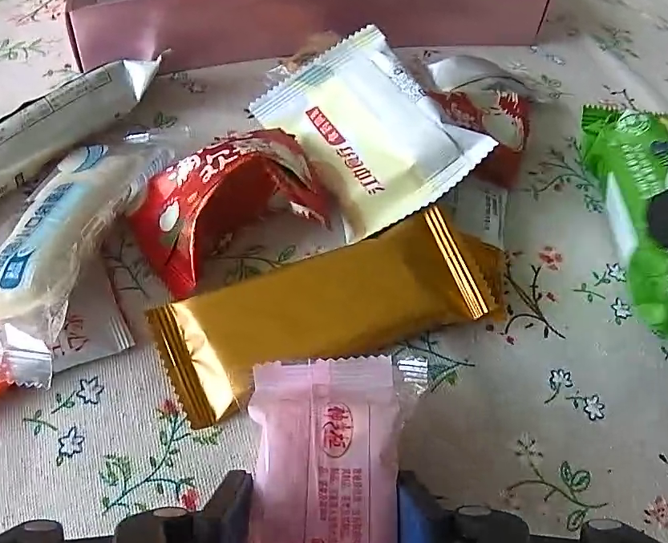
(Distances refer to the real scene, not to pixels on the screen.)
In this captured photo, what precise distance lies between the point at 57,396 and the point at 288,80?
0.503 ft

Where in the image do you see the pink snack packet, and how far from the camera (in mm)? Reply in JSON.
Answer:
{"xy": [325, 510], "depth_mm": 126}

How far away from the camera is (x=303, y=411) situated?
13.9 centimetres

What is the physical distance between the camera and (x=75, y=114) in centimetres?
22.3

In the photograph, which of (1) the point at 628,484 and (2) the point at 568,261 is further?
(2) the point at 568,261

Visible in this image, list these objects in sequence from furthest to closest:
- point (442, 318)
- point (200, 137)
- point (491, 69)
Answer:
point (491, 69) > point (200, 137) > point (442, 318)

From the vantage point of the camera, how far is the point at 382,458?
133mm

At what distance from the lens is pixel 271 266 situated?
0.205 meters

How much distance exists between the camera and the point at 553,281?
0.706ft

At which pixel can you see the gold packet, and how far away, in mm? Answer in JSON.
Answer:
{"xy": [325, 317], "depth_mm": 178}

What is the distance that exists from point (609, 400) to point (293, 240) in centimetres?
12.4

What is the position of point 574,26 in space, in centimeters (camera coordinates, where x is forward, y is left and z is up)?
(34.4, -15.5, 16.4)

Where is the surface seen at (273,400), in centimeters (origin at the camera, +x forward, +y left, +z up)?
(14.1, 1.4, -3.1)

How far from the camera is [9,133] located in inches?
8.15

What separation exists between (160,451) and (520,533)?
0.373 ft

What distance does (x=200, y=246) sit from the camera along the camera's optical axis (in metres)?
0.191

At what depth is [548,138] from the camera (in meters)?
0.267

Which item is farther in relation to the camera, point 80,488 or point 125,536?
point 80,488

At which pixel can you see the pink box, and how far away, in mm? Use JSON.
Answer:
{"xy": [309, 19], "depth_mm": 274}

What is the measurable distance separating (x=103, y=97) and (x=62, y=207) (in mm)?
68
